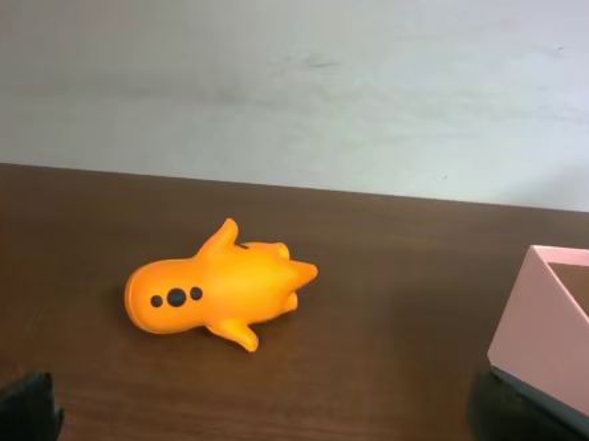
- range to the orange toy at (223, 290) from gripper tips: 23 cm.
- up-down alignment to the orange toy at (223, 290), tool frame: 10 cm down.
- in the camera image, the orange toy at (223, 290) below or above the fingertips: Above.
